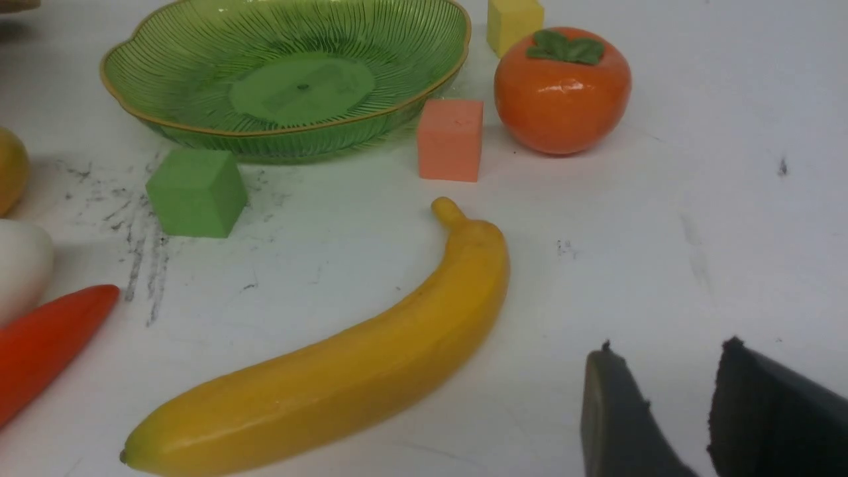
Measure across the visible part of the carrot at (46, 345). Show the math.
Real size: about 2.8 cm
Edges: (19, 318), (67, 365)
Size in the image = sqrt((67 - 19)^2 + (365 - 318)^2) = 67 px
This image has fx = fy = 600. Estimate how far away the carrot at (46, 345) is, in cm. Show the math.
Distance = focal length * real size / size in the image = 600 * 2.8 / 67 = 25.1 cm
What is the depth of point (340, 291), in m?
0.297
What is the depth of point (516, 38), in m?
0.456
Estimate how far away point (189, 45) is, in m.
0.461
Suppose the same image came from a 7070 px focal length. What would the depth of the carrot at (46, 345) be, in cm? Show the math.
Distance = focal length * real size / size in the image = 7070 * 2.8 / 67 = 295.5 cm
